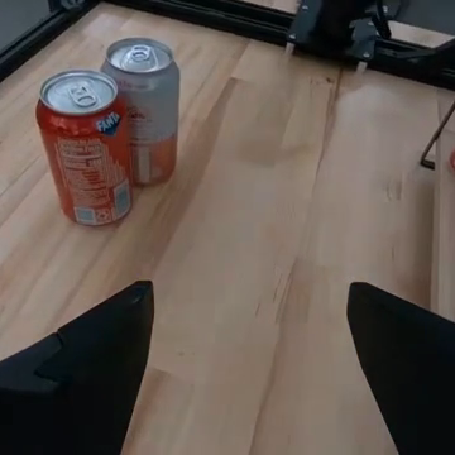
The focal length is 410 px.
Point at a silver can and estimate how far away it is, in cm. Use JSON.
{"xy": [145, 108], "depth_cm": 33.7}
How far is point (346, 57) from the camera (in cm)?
58.3
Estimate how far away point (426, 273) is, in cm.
37.6
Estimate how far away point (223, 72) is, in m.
0.552
